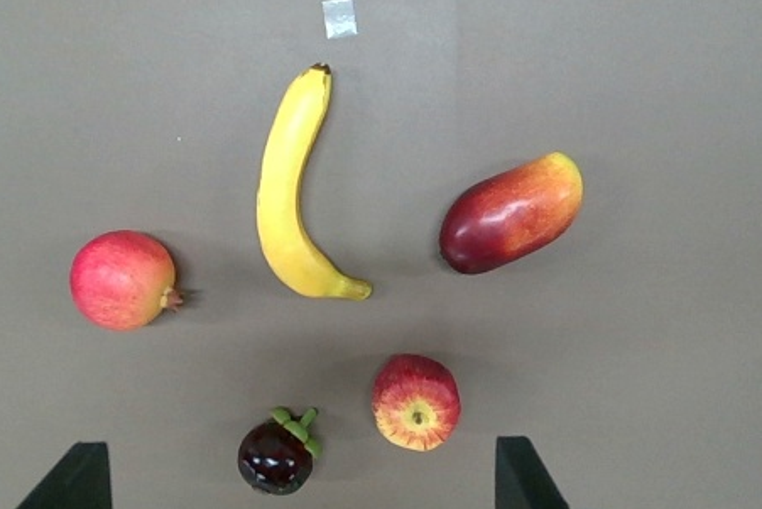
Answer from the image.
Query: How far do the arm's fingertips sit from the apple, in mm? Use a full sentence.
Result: The straight-line distance between the gripper tips and the apple is 338 mm.
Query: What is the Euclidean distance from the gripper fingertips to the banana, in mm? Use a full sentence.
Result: The banana is located 359 mm from the end effector's fingertips.
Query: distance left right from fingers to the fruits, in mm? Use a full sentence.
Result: To line the gripper up with the fruits, it needs to move 47 mm to the left.
